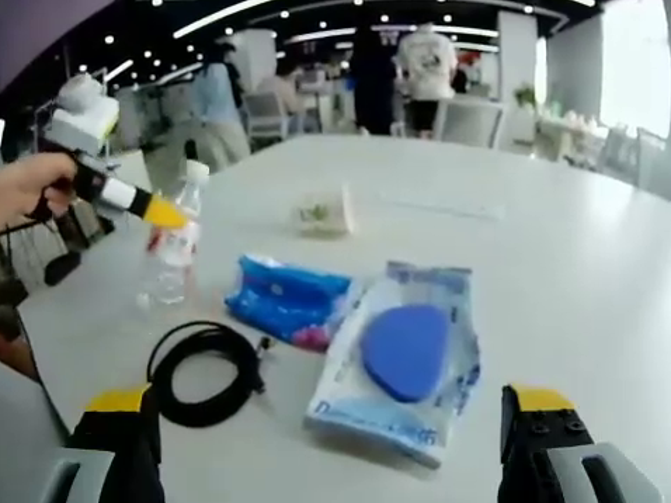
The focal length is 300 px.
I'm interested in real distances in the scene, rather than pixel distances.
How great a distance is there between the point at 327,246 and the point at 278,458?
28.8cm

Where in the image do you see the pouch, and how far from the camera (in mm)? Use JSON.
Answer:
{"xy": [347, 395], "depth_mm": 208}

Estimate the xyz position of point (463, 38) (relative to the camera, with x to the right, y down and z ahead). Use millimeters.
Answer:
(2441, -4023, 4175)

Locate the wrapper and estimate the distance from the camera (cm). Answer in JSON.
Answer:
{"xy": [291, 301], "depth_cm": 29.9}

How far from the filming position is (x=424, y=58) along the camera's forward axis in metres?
2.127

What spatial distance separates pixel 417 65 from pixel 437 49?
241 mm

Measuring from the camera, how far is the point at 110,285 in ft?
1.187

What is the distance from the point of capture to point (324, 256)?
0.394 m

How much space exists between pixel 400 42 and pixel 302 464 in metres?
2.987

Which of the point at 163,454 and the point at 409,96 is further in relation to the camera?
the point at 409,96

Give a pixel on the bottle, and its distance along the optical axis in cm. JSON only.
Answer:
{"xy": [170, 255], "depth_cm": 27.8}

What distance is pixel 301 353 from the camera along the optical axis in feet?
0.850

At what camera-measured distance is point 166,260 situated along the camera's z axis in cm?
27.7

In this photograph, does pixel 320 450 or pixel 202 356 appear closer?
pixel 320 450

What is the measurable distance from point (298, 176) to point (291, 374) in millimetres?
540

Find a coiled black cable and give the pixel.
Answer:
(207, 367)

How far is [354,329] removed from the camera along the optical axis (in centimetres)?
26.3

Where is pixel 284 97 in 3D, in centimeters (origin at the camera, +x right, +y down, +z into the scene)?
(-50.1, -154.0, 267.0)

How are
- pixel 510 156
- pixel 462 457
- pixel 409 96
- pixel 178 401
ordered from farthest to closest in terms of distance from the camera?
pixel 409 96 → pixel 510 156 → pixel 178 401 → pixel 462 457

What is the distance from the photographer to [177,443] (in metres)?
0.176

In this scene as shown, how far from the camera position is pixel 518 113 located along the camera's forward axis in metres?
2.635
